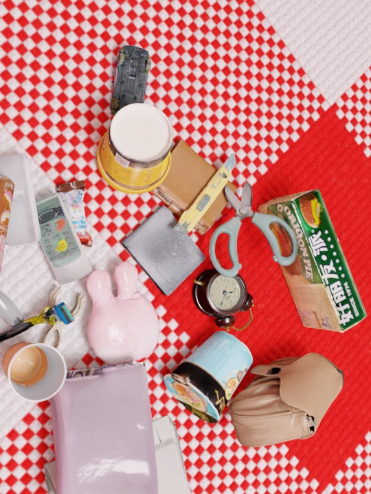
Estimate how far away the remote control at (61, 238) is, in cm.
95.3
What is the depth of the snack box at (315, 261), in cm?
108.5
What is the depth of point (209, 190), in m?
1.030
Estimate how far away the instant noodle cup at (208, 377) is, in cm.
101.6
